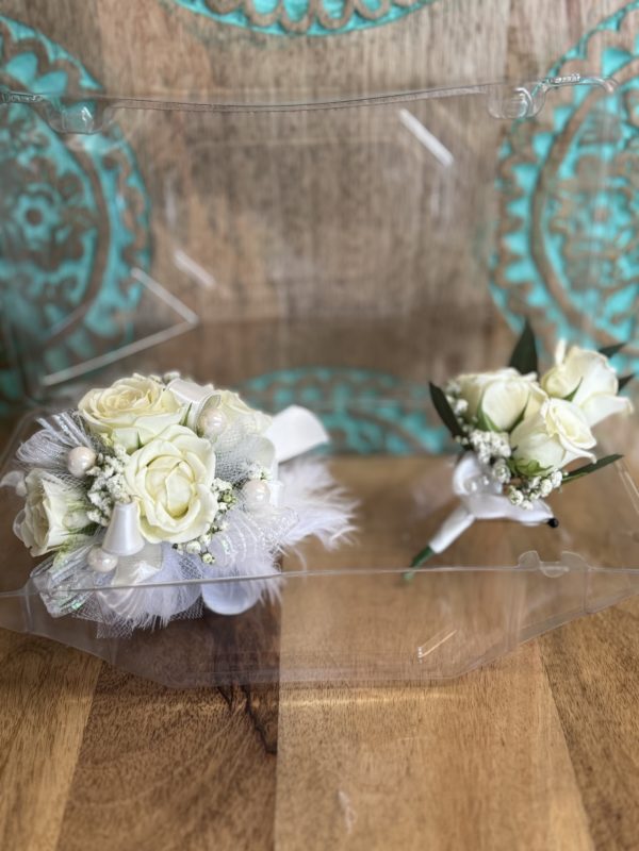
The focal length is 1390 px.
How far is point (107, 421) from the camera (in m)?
0.48
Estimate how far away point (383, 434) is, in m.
0.65
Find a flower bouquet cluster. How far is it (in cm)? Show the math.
Pixel: (524, 434)
Opposite edges: (413, 566), (609, 347)
Apparent span = sqrt((609 - 413)^2 + (566 - 347)^2) = 294 px
Real span: about 11.1 cm
Depth = focal length * real span / apparent span = 1390 * 11.1 / 294 = 52.5 cm
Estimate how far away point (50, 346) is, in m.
0.64
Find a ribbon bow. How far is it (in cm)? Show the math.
Pixel: (481, 504)
Opposite edges: (444, 520), (545, 502)
Apparent span = sqrt((545 - 444)^2 + (520 - 502)^2) = 103 px
Real span: about 4.0 cm
Depth = focal length * real span / apparent span = 1390 * 4.0 / 103 = 54.0 cm
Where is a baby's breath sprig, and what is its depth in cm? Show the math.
Pixel: (215, 526)
Opposite edges: (196, 554), (231, 484)
Apparent span = sqrt((231 - 196)^2 + (554 - 484)^2) = 78 px
Real span: about 2.7 cm
Depth = focal length * real span / apparent span = 1390 * 2.7 / 78 = 48.1 cm
